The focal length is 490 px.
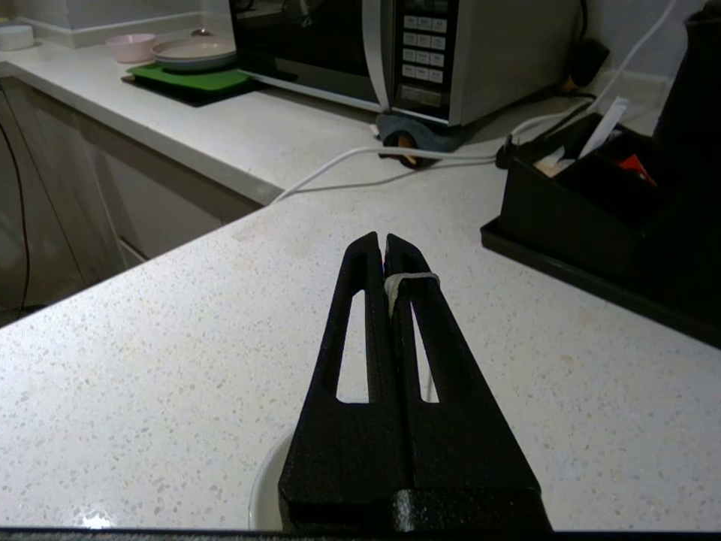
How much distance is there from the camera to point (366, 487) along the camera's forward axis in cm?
6.9

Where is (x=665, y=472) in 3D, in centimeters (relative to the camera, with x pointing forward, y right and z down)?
(28.7, 17.7, 11.7)

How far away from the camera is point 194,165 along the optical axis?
729 millimetres

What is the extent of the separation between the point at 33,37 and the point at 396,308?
1693mm

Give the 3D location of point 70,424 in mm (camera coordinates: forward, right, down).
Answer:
(315, -192, 102)

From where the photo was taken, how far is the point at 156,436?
307 mm

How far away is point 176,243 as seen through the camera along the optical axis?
99.0 centimetres

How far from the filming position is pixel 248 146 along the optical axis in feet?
2.29

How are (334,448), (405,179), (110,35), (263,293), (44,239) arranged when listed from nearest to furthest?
1. (334,448)
2. (263,293)
3. (405,179)
4. (110,35)
5. (44,239)

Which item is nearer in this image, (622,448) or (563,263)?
(622,448)

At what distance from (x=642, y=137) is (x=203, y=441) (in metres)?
0.48

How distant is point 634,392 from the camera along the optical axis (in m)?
0.33

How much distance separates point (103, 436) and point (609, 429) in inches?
12.70

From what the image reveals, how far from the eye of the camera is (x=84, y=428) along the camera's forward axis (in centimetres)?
31.2

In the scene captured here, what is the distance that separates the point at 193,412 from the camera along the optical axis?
32.2cm

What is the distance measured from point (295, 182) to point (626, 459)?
1.460 feet

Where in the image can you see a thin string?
(431, 389)

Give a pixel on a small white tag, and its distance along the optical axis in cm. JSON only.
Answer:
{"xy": [393, 288], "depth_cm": 10.7}

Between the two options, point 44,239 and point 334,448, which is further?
point 44,239
